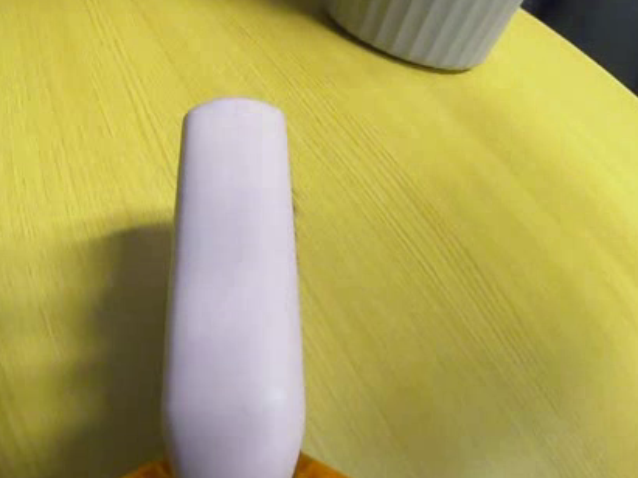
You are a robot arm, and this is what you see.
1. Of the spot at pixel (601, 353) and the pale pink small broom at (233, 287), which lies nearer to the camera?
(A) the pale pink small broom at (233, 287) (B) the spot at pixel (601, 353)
(A) the pale pink small broom at (233, 287)
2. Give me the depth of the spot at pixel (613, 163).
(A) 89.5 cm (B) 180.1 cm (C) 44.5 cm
(C) 44.5 cm
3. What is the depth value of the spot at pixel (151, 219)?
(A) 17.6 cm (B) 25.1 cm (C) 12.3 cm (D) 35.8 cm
(B) 25.1 cm
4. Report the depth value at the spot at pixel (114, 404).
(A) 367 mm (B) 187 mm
(B) 187 mm
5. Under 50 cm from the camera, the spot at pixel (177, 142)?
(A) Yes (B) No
(A) Yes
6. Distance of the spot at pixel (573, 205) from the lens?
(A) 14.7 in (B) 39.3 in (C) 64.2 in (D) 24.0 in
(A) 14.7 in
